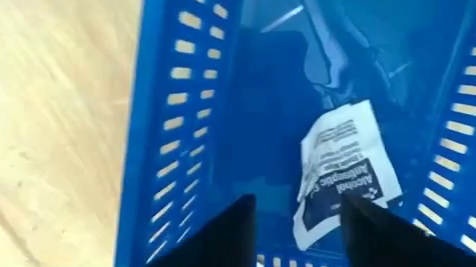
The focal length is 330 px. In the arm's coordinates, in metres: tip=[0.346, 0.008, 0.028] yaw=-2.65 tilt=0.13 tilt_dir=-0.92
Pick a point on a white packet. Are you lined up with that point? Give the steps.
White packet: at (348, 167)
Going straight down, the gripper lands at: (292, 179)
Error right in the image ≈ 0.022 m
Error up in the image ≈ 0.007 m
Image right, in the arm's axes = (cos(yaw), sin(yaw)) = (cos(-2.65), sin(-2.65)) = (-0.882, -0.472)
Image up, in the arm's axes = (-sin(yaw), cos(yaw)) = (0.472, -0.882)
Move = error right × image right + error up × image up = 0.022 × (-0.882, -0.472) + 0.007 × (0.472, -0.882) = (-0.016, -0.017) m
Goal = tip + move = (0.346, 0.008) + (-0.016, -0.017) = (0.330, -0.009) m
Length of the move = √((-0.016)² + (-0.017)²) = 0.023 m
Lined up (within 0.02 m)? 0.023 ≥ 0.02, so no
